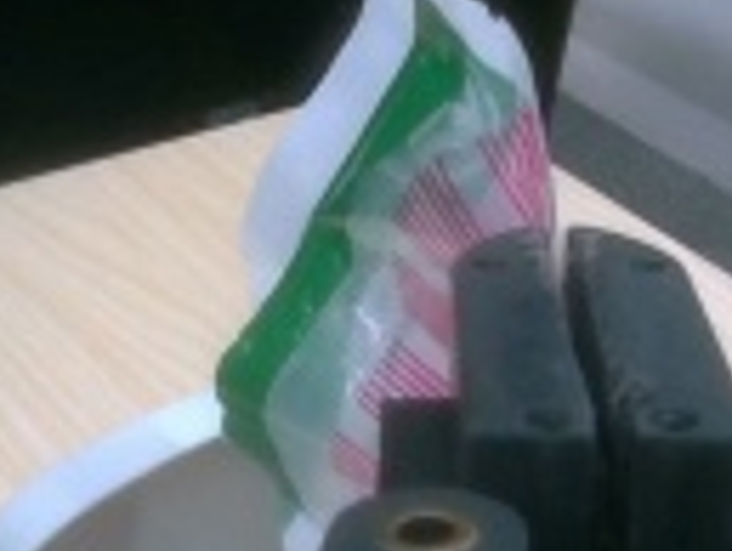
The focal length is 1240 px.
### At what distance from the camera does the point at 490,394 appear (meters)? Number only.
0.084

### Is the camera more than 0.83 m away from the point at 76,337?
no

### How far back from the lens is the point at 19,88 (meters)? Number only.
1.080

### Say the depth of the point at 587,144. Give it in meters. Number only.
2.073

